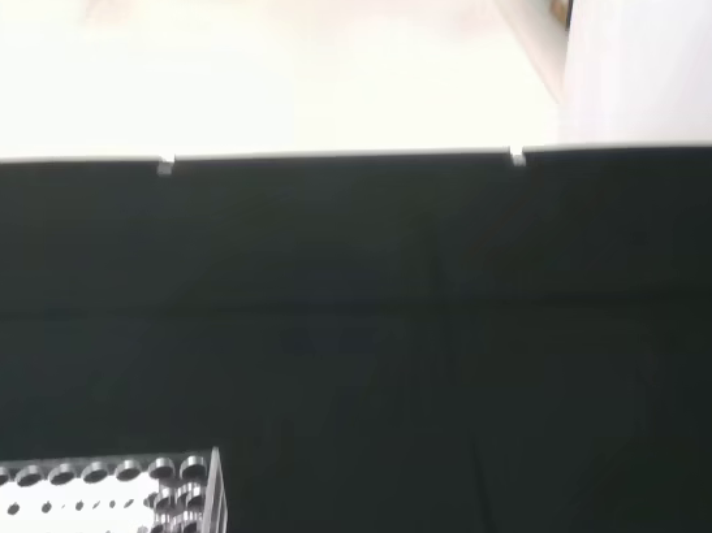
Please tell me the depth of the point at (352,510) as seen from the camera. The point at (352,510) sits about 659 mm away.
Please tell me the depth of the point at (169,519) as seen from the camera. The point at (169,519) sits about 585 mm away.
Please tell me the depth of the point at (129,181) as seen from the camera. The point at (129,181) sits about 1099 mm away.
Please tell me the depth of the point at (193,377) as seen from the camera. The point at (193,377) sits about 786 mm away.
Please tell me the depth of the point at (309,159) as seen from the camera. The point at (309,159) sits about 1152 mm away.
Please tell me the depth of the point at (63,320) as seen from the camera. The point at (63,320) sits about 856 mm away.
